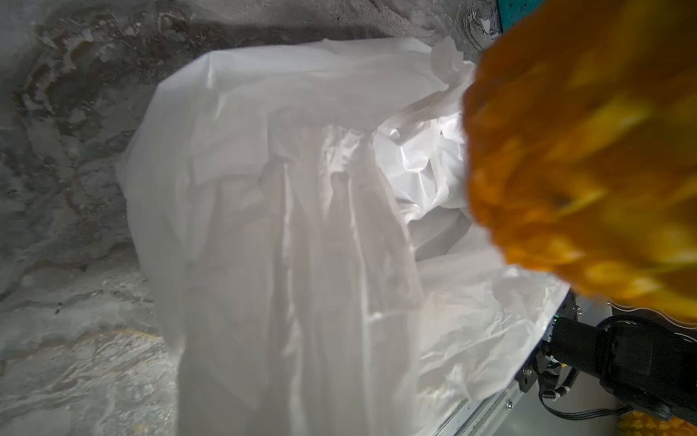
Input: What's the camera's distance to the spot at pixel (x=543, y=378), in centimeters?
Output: 37.1
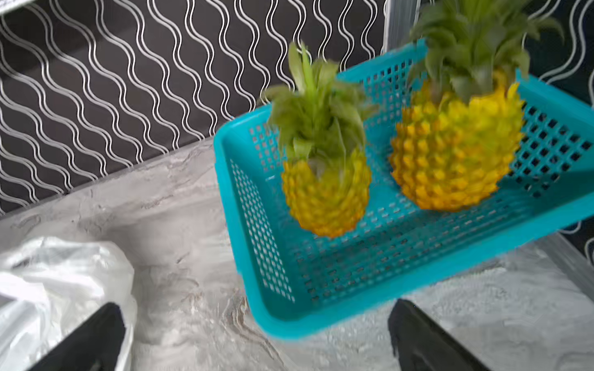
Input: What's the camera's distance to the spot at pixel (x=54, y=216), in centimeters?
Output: 46.0
